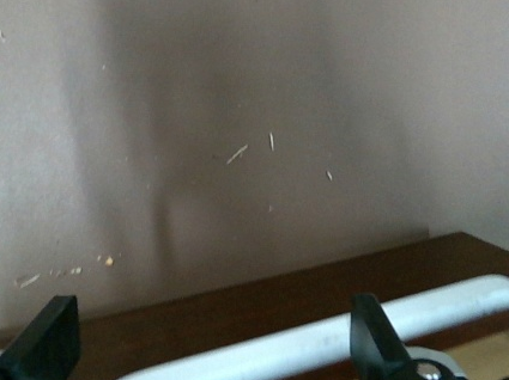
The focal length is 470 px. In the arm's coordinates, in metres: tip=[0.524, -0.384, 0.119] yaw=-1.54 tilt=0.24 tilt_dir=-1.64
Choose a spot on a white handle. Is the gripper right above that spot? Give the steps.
White handle: pixel (337, 348)
Spot straight below the gripper: (178, 210)
Error right in the image ~ 0.049 m
Error up in the image ~ -0.028 m
Image right, in the arm's axes = (cos(yaw), sin(yaw)) = (cos(-1.54), sin(-1.54)) = (0.031, -1.000)
Image up, in the arm's axes = (-sin(yaw), cos(yaw)) = (1.000, 0.031)
Move = error right * image right + error up * image up = 0.049 * (0.031, -1.000) + (-0.028) * (1.000, 0.031) = (-0.026, -0.050) m
New position = tip + move = (0.524, -0.384) + (-0.026, -0.050) = (0.498, -0.434) m
Distance to move = sqrt((-0.026)**2 + (-0.050)**2) = 0.056 m
Lined up (within 0.02 m)? 0.056 >= 0.02, so no
